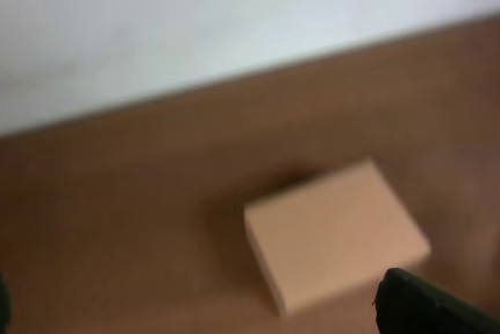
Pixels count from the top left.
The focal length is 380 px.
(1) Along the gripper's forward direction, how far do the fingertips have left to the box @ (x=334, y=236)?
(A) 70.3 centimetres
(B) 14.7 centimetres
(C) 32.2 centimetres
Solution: (C) 32.2 centimetres
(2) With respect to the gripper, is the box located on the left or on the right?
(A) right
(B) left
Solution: (A) right
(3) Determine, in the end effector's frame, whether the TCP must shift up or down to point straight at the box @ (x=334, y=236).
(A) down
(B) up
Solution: (A) down
